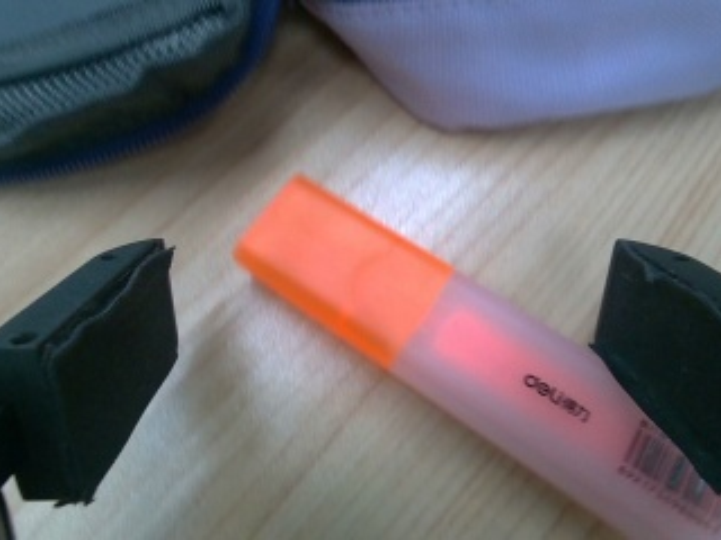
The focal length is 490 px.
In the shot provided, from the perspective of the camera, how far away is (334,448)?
0.329ft

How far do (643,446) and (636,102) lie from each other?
81 mm

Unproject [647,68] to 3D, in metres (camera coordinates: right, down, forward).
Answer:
(0.065, -0.045, 0.110)

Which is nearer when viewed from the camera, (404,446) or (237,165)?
(404,446)

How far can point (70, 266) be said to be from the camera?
11.6 centimetres

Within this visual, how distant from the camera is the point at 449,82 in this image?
0.114m

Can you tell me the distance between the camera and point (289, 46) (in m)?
0.137

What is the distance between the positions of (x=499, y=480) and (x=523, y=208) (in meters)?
0.062

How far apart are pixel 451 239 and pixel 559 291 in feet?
0.088

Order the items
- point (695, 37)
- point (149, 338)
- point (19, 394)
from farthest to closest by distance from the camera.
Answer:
point (695, 37)
point (149, 338)
point (19, 394)

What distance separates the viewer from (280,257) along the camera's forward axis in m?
0.099

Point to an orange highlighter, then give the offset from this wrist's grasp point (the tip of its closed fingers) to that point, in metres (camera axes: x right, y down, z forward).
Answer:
(465, 361), offset (0.011, 0.015, -0.020)

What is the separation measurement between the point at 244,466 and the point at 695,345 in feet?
0.272

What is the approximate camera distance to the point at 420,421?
0.102 meters

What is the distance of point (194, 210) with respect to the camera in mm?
120

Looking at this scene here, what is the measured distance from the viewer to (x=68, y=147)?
11.0 centimetres

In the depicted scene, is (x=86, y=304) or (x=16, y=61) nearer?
(x=86, y=304)

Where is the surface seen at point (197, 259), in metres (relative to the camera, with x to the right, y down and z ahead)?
(-0.039, -0.002, 0.116)
